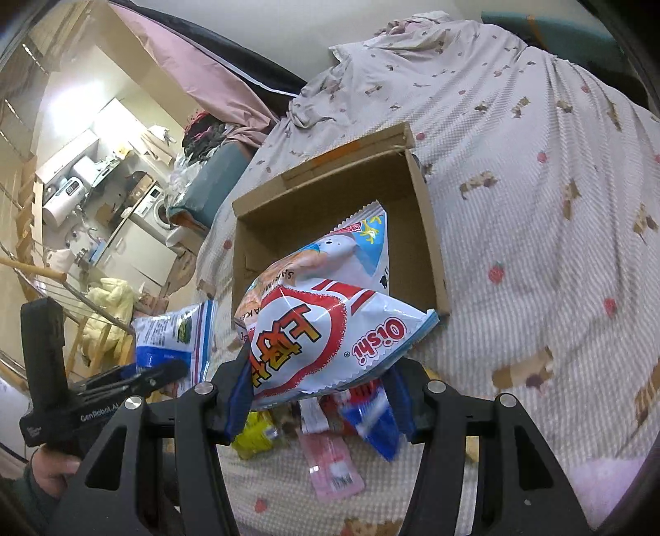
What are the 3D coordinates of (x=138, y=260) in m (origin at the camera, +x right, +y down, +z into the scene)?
(-1.897, -0.140, 2.165)

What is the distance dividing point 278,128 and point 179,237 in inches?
25.76

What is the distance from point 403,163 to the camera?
26.7 centimetres

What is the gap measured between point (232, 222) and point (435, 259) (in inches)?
21.50

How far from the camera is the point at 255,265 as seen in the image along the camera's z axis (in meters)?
0.407

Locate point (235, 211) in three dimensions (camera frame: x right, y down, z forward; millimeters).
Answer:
(-140, -104, 397)

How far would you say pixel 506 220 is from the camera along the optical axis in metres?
0.263

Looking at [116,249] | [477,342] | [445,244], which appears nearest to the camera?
[477,342]

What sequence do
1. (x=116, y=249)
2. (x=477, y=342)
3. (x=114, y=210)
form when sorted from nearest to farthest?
(x=477, y=342) < (x=116, y=249) < (x=114, y=210)

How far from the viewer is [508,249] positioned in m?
0.247

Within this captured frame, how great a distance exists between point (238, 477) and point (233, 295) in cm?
28.0

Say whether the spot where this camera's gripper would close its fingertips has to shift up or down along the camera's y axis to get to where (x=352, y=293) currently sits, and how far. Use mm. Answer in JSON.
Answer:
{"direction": "up", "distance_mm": 30}

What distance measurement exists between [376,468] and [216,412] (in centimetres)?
23.4

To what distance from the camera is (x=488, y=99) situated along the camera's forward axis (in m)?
0.374

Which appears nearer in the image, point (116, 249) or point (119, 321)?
point (119, 321)

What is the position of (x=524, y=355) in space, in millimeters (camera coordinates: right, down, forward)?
(204, 81, 183)

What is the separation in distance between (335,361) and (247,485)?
1.082 ft

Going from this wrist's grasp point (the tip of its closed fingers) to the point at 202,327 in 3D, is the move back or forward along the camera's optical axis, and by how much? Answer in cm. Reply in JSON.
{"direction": "forward", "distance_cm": 7.4}

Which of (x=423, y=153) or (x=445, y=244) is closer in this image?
(x=445, y=244)

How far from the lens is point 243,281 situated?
1.243 ft

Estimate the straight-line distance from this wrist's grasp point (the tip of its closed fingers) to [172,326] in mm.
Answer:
144

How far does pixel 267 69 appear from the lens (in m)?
1.019

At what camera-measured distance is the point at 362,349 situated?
8.4 centimetres

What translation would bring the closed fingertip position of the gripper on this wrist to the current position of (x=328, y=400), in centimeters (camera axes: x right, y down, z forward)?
(0.9, 9.8, 11.6)

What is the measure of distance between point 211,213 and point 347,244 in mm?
651

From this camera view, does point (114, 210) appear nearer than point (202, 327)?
No

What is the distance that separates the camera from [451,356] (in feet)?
0.765
